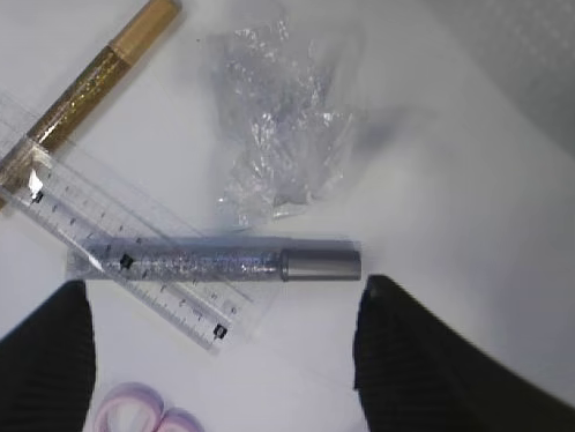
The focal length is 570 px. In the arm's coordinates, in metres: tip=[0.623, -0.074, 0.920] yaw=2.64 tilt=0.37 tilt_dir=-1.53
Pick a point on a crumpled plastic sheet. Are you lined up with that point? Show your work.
Crumpled plastic sheet: pixel (279, 121)
Going straight down, the gripper lands at: (273, 200)
Offset right in the image: about 0.002 m
Offset up in the image: about 0.034 m
Image right, in the arm's axes = (cos(yaw), sin(yaw)) = (cos(2.64), sin(2.64)) = (-0.877, 0.481)
Image up, in the arm's axes = (-sin(yaw), cos(yaw)) = (-0.481, -0.877)
Move = offset right * image right + offset up * image up = 0.002 * (-0.877, 0.481) + 0.034 * (-0.481, -0.877) = (-0.018, -0.029) m
New position = tip + move = (0.623, -0.074) + (-0.018, -0.029) = (0.605, -0.103) m
Distance to move = sqrt((-0.018)^2 + (-0.029)^2) = 0.034 m
Lined up (within 0.02 m)? 0.034 >= 0.02, so no
